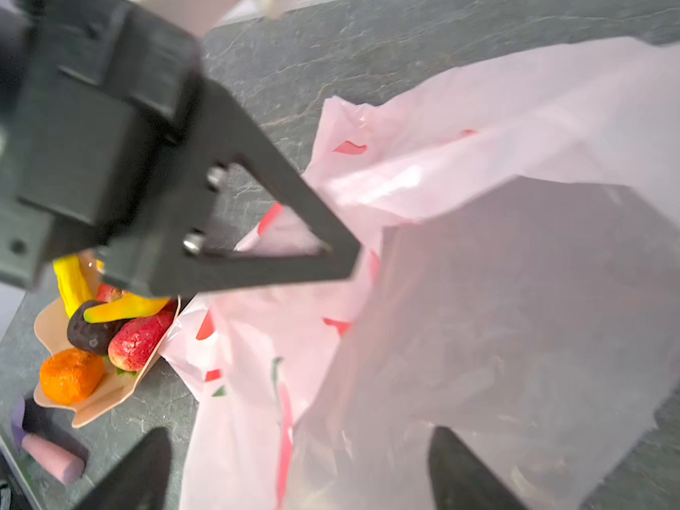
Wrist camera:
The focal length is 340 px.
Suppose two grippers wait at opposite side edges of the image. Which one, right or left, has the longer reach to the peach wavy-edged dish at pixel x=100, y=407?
right

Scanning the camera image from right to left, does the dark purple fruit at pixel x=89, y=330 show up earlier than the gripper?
no

